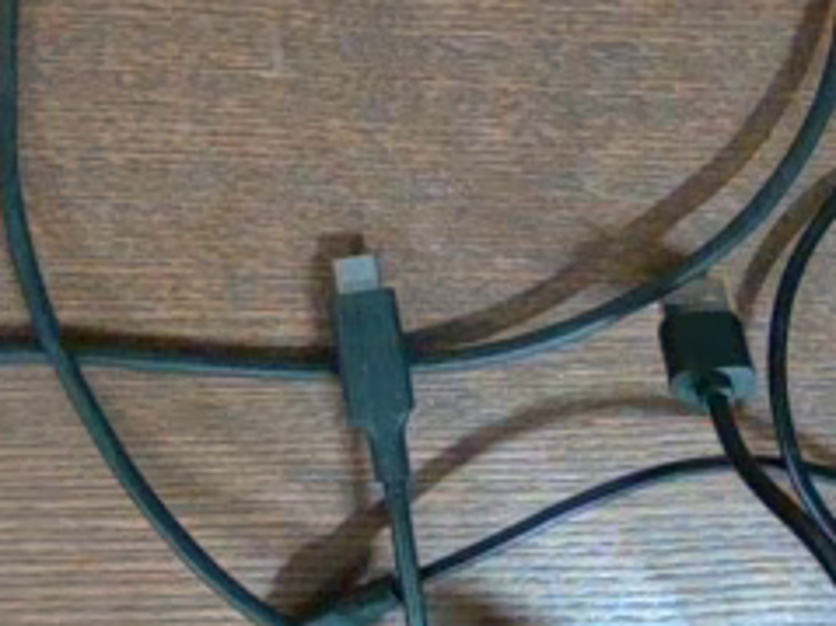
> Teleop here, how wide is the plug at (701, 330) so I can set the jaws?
15 mm
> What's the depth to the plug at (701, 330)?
206 mm
